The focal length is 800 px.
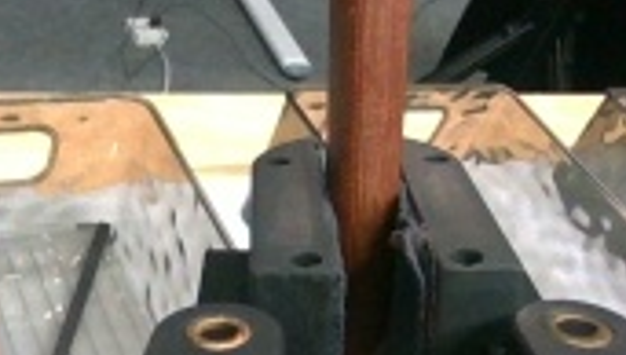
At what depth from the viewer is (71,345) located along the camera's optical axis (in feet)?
1.016

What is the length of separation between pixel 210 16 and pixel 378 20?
5.852 feet

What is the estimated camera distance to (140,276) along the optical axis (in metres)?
0.337

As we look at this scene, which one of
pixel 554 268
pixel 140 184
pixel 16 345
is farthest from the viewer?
pixel 554 268

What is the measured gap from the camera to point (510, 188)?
0.458 meters

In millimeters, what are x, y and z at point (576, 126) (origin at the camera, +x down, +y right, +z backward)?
(-42, 215, -663)

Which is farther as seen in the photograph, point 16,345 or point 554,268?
point 554,268

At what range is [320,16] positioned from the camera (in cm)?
201.3

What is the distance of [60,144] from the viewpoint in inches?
12.65

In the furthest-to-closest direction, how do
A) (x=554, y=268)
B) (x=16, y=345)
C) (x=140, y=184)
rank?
(x=554, y=268)
(x=140, y=184)
(x=16, y=345)

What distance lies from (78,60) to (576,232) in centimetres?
127.5

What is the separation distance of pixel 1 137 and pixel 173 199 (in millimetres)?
82

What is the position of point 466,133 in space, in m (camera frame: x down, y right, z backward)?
(-0.025, 0.088, -0.466)

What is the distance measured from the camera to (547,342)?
7.1 cm

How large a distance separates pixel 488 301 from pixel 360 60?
0.029 m

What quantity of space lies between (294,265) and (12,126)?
252mm

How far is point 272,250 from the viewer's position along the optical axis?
0.264 feet

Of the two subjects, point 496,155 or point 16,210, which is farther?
point 496,155

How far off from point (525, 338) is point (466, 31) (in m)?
1.677

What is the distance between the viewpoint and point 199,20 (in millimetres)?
1795

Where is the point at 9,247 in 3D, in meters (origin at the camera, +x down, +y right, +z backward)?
(0.030, -0.130, -0.333)

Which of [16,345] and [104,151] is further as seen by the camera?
[104,151]

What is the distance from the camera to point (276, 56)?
1762 mm
